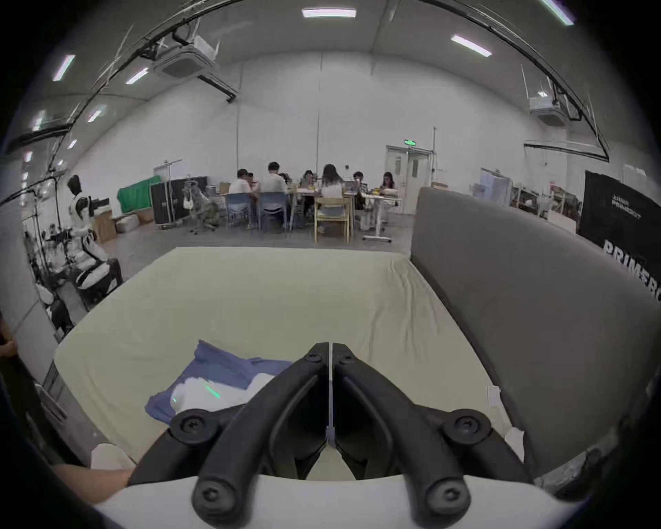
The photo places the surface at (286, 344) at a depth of 0.6 metres.
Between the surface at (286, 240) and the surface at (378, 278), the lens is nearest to the surface at (378, 278).
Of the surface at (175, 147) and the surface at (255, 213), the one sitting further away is the surface at (175, 147).
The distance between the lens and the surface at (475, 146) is 4.9 metres.
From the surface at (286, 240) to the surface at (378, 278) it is 2.4 metres.
